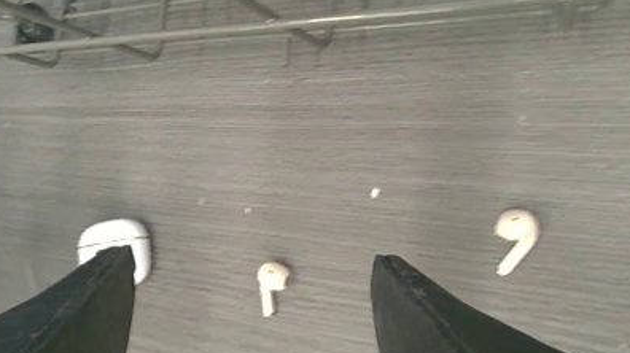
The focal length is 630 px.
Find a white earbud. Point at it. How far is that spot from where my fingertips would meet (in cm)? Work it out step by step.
Where the fingertips would meet: pixel (250, 271), depth ≈ 14.9 cm
White earbud: pixel (519, 228), depth ≈ 28.2 cm
Forward = object depth − fingertip depth = 28.2 − 14.9 = 13.3 cm
Right of the fingertips ≈ 12.0 cm
Down from the fingertips ≈ -0.4 cm
Distance = √(forward² + right² + down²) = √(13.3² + 12.0² + (-0.4)²) = 17.9 cm
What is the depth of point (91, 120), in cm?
44.2
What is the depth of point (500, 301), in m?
0.29
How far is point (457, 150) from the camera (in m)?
0.31
